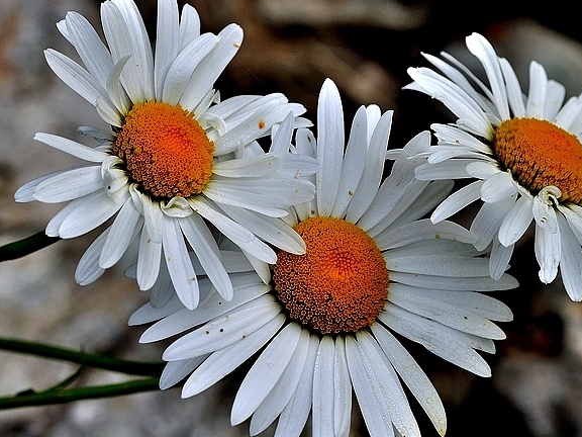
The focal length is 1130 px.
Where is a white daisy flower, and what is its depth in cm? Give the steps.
Position in the image: (345, 301)
Endpoints: (238, 423), (439, 183)
Size in the image = √((439 − 238)² + (423 − 183)²) = 313 px
Actual size ≈ 4.0 cm
Depth = focal length × actual size ÷ size in the image = 1130 × 4.0 ÷ 313 = 14.4 cm
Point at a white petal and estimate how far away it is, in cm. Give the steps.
Position in the image: (328, 146)
Endpoints: (326, 215), (330, 80)
Size in the image = √((330 − 326)² + (215 − 80)²) = 135 px
Actual size ≈ 1.8 cm
Depth = focal length × actual size ÷ size in the image = 1130 × 1.8 ÷ 135 = 15.1 cm
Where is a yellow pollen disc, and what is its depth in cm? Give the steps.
Position in the image: (332, 277)
Endpoints: (304, 221), (358, 330)
Size in the image = √((358 − 304)² + (330 − 221)²) = 122 px
Actual size ≈ 1.5 cm
Depth = focal length × actual size ÷ size in the image = 1130 × 1.5 ÷ 122 = 13.9 cm
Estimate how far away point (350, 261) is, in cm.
14.4
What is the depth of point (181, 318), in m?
0.14
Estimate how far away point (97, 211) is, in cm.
13.0
